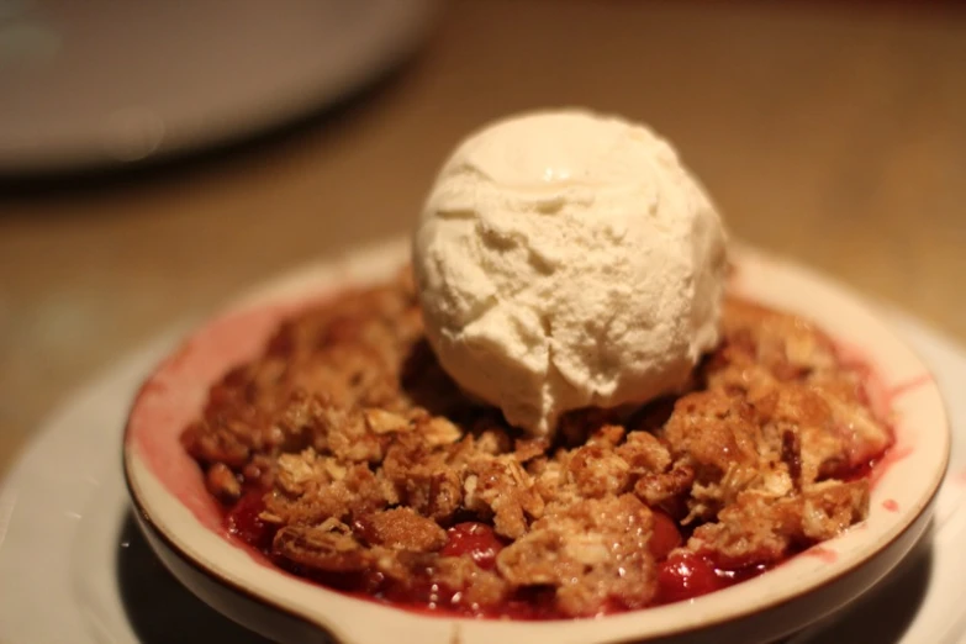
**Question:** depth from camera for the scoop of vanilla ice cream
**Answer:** 27.7 cm.

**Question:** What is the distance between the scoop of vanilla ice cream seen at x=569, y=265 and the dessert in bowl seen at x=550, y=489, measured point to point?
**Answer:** 3.9 cm.

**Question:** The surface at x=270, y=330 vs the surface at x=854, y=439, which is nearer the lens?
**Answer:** The surface at x=854, y=439.

